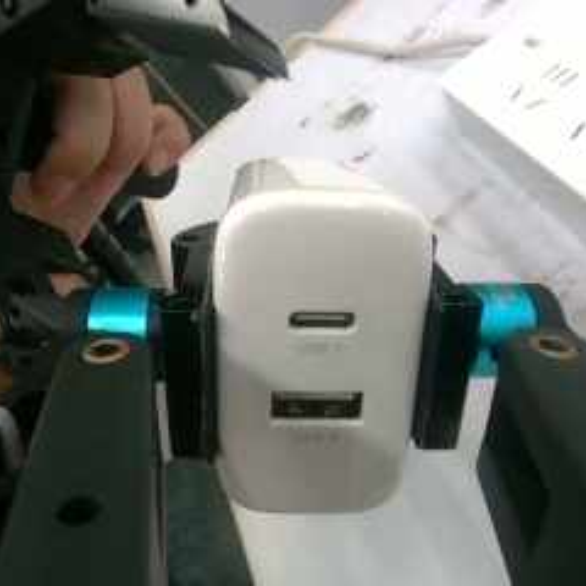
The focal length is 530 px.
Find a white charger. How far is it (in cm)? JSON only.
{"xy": [323, 250], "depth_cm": 7.6}
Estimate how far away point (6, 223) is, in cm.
14.9
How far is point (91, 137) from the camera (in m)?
0.167
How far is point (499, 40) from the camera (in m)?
0.246
